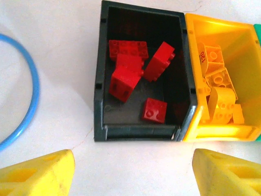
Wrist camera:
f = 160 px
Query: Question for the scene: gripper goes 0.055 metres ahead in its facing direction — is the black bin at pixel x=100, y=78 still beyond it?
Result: Yep
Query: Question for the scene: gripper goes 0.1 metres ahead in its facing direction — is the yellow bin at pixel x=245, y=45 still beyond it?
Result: Yep
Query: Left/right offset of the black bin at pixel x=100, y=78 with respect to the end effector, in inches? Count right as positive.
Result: -1.4
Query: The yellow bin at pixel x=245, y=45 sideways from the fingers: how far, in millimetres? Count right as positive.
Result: 182
